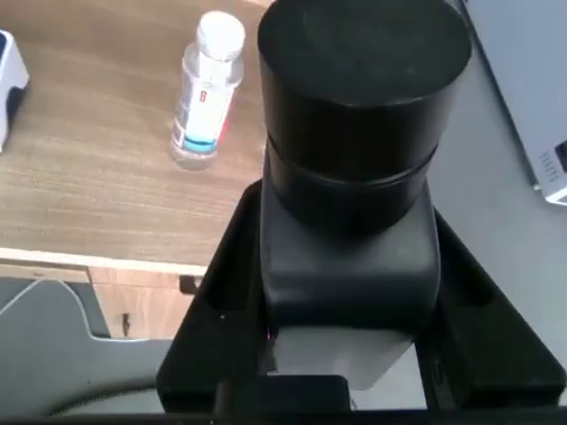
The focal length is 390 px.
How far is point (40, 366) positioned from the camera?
926mm

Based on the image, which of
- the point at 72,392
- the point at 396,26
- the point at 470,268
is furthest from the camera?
the point at 72,392

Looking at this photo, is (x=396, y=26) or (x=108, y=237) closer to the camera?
(x=396, y=26)

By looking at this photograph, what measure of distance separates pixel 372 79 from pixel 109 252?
0.411m

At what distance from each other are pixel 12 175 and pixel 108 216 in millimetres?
103

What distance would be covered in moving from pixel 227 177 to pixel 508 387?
17.72 inches

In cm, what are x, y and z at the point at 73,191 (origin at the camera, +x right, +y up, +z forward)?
(-22.6, 2.2, 42.2)

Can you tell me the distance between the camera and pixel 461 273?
90 mm

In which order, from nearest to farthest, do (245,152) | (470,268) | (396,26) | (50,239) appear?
(396,26), (470,268), (50,239), (245,152)

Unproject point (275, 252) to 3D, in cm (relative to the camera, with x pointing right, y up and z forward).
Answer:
(-0.1, -0.8, 7.8)

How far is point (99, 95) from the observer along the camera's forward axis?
482 mm

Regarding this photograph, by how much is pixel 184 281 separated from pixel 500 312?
46.4 cm

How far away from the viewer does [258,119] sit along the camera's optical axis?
55.4cm

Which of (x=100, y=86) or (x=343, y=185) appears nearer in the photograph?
(x=343, y=185)

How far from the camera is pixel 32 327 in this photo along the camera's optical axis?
0.947 metres

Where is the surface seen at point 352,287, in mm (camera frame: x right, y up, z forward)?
(14, -15, 76)

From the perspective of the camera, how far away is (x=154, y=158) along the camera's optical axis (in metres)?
0.471

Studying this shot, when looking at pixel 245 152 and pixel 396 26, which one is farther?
pixel 245 152

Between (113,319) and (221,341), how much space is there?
0.771 meters

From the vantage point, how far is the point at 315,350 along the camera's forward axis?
0.313 feet

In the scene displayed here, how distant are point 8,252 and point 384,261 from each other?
1.397 ft

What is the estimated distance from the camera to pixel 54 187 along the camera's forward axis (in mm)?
418

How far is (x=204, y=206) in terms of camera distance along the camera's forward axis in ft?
1.536
